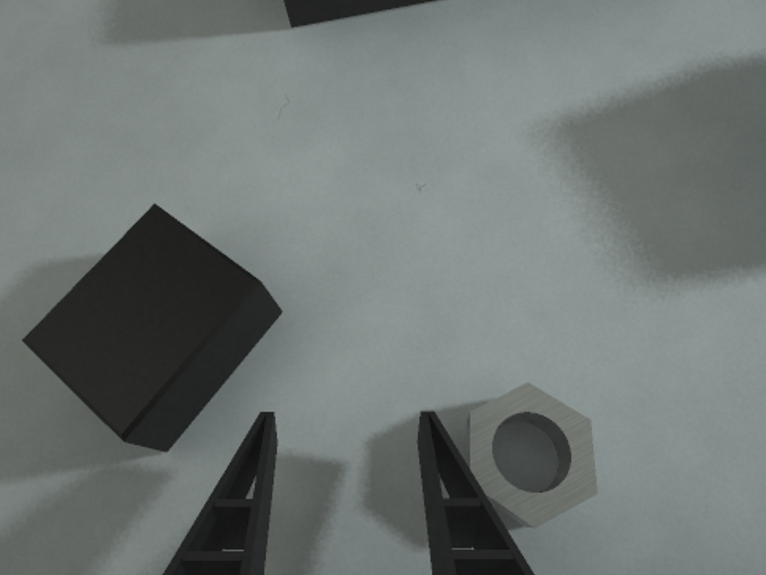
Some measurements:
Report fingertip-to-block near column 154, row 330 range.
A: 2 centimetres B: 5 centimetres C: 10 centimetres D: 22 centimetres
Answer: B
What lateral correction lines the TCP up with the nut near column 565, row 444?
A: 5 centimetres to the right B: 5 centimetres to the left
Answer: A
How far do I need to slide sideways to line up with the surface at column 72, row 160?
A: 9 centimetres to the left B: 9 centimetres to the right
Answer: A
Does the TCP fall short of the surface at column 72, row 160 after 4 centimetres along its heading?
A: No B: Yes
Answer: B
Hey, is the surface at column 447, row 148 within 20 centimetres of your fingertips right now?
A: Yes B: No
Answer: A
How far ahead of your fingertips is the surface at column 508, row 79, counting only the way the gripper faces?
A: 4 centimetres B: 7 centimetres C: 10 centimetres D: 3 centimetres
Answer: C
